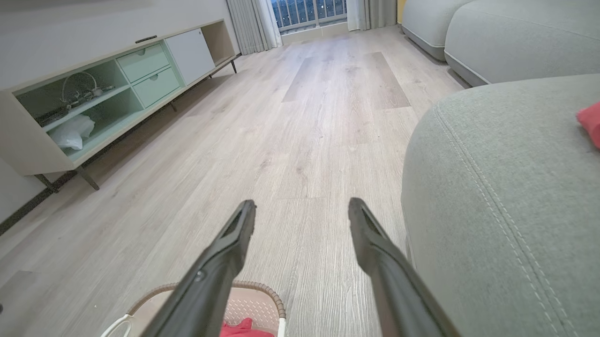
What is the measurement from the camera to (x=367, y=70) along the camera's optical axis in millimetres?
1709

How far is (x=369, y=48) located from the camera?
2246 millimetres

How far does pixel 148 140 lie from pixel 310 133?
3.588ft

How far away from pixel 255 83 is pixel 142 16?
3.318ft

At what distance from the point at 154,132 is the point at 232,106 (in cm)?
55.6

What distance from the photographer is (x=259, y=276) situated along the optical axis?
1.890 ft

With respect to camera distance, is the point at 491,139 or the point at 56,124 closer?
the point at 491,139

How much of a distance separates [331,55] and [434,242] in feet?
7.807

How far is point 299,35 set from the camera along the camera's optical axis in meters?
3.407

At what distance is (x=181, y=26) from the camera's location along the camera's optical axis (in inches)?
88.72

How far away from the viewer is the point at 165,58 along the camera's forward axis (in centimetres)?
154.4

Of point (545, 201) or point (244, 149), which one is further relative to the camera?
point (244, 149)

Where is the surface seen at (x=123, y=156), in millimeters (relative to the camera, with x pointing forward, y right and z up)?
(1385, -1056, 79)

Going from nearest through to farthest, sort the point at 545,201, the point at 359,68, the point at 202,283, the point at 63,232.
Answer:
the point at 202,283 < the point at 545,201 < the point at 63,232 < the point at 359,68

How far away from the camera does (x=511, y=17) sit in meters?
0.794

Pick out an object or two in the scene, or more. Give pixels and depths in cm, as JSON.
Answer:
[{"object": "seat cushion", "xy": [531, 143], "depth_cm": 23.0}, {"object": "low TV cabinet", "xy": [103, 88], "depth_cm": 127.2}]

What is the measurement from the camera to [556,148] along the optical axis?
0.213 m

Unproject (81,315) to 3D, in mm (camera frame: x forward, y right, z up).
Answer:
(590, -577, -388)
